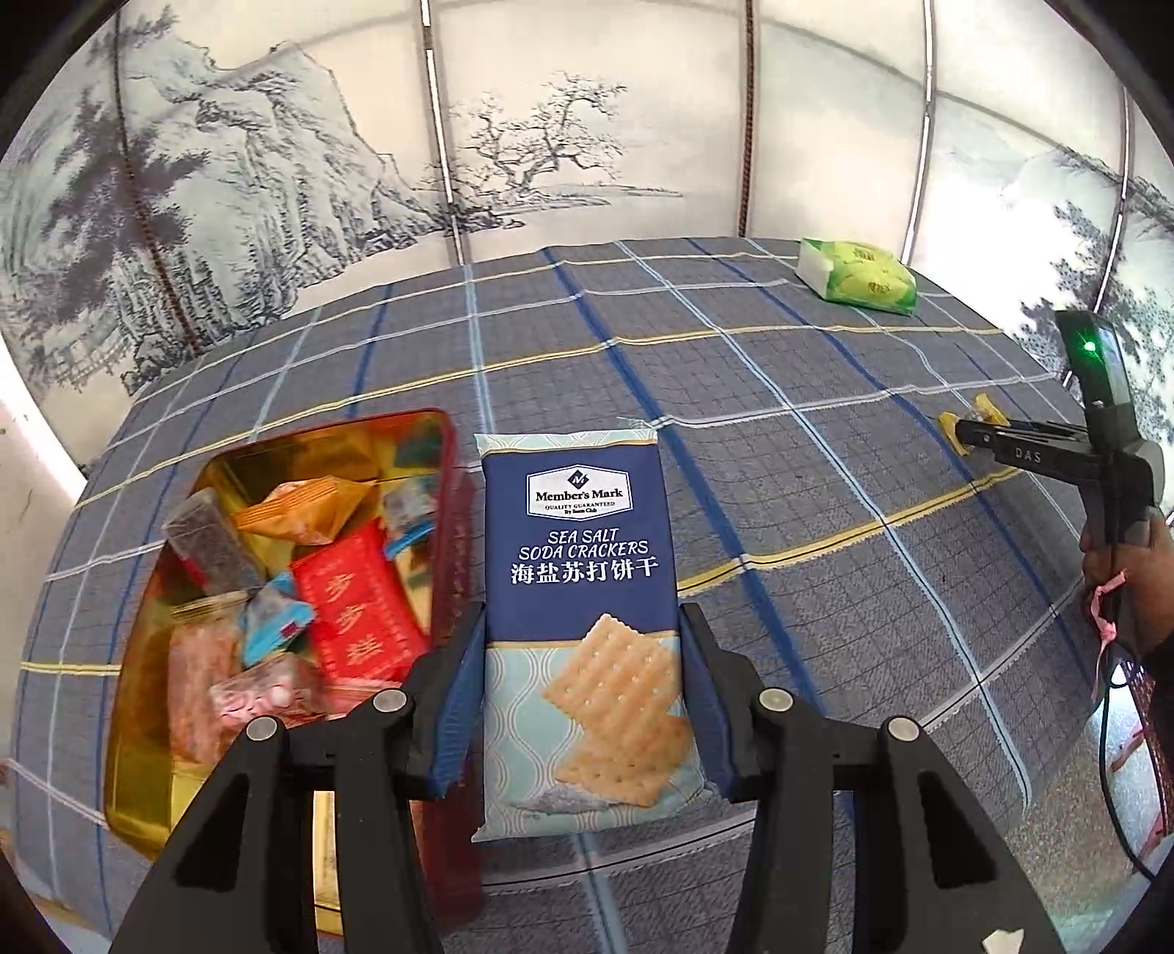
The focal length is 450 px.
Suppose the red packet at column 365, row 634 gets nudged to the left in the picture; would it end up more centred?
Options: no | yes
no

Counting pixel rows from the top of the image, which of the blue soda cracker pack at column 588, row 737 or the orange packet at column 303, row 511 has the lower row index?
Options: the blue soda cracker pack | the orange packet
the orange packet

Pick the item nearer the photo's right edge: the red packet at column 365, row 634 or the blue soda cracker pack?
Options: the blue soda cracker pack | the red packet
the blue soda cracker pack

When swapping the orange packet at column 303, row 511 and the blue soda cracker pack, which object travels toward the left of the frame: the orange packet at column 303, row 511 or the blue soda cracker pack?
Options: the orange packet | the blue soda cracker pack
the blue soda cracker pack

Suppose the image is mirrored top-to-bottom; is the orange packet at column 303, row 511 then positioned higher in it than the blue soda cracker pack?
Options: no | yes
no

